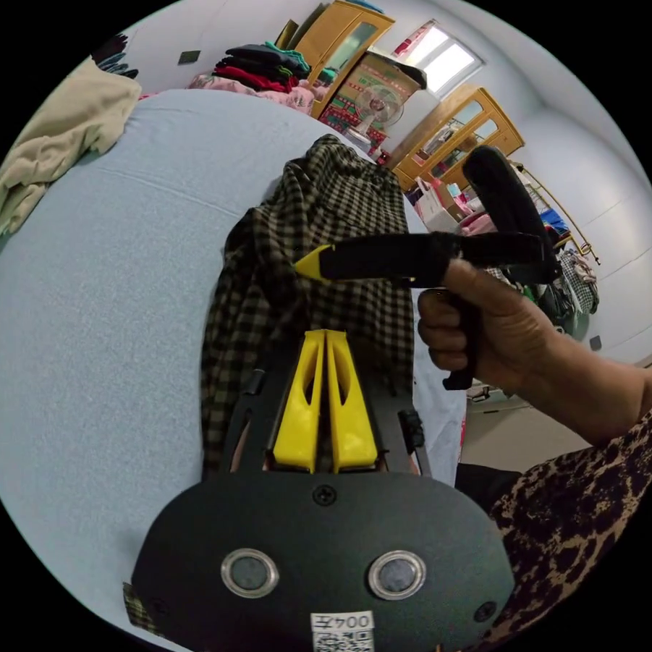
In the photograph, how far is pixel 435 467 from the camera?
0.872ft

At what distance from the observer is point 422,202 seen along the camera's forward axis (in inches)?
87.16

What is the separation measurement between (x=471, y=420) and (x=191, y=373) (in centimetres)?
253.1

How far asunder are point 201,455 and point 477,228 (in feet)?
8.463

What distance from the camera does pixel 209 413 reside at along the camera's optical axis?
0.488 ft

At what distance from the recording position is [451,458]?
0.969ft

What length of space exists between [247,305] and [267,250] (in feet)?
0.201

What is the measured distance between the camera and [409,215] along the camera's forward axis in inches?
20.46

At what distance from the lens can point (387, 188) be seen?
41.9cm

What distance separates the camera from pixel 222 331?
0.588ft

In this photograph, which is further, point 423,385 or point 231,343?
point 423,385

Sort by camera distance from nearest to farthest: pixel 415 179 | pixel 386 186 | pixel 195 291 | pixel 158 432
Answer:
pixel 158 432 < pixel 195 291 < pixel 386 186 < pixel 415 179

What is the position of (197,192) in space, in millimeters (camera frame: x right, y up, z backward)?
(-183, 194, -223)

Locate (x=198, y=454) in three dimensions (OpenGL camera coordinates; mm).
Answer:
(-116, -115, -140)

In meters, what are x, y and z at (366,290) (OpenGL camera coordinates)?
(0.055, 0.049, -0.274)

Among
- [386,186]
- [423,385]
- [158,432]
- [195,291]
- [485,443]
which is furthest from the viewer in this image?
[485,443]

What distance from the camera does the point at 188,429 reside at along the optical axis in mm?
144

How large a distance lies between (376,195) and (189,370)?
47.3cm

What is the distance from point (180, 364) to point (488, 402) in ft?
8.235

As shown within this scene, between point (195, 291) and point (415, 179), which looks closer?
point (195, 291)

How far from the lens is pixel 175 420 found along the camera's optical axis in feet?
0.464

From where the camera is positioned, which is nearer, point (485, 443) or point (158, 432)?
point (158, 432)

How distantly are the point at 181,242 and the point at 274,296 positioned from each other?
0.137m
